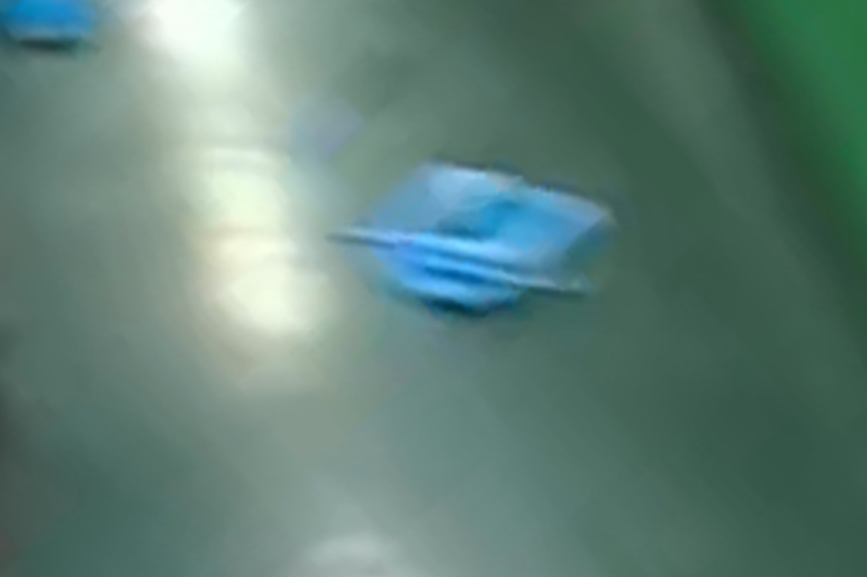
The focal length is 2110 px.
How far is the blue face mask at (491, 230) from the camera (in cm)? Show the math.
Edge pixels: (343, 230), (581, 290)
Actual size ≈ 10.7 cm
Size in pixels = √((581 - 343)² + (290 - 230)²) = 245 px
Depth = focal length · actual size / size in pixels = 2110 · 10.7 / 245 = 92.2 cm
